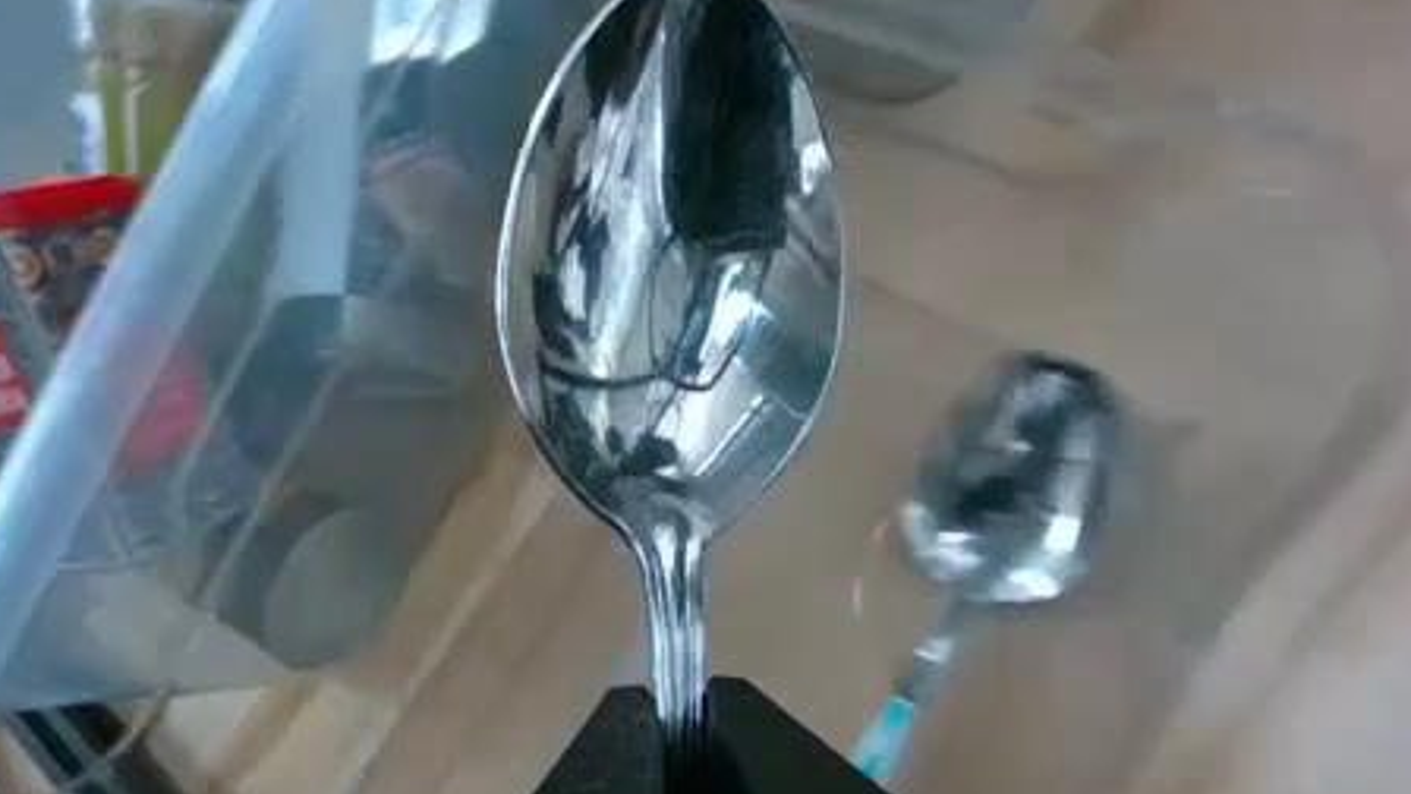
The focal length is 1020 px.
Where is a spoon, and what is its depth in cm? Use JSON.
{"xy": [1006, 508], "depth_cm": 23.5}
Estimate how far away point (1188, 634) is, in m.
0.23
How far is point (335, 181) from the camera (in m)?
0.22
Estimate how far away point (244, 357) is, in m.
0.23
